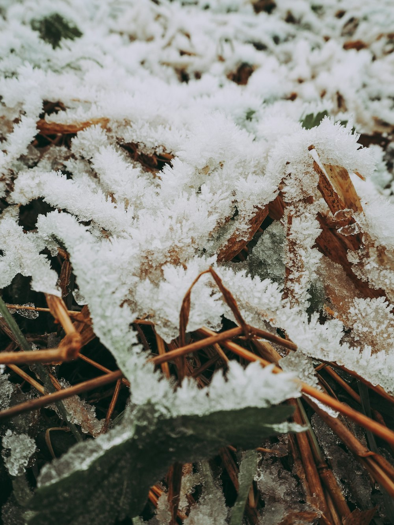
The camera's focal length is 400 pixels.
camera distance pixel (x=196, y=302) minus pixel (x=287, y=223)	-3 cm
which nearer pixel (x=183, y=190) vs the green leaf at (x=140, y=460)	the green leaf at (x=140, y=460)
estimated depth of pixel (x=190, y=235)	15 cm
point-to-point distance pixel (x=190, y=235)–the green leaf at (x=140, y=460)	7 cm
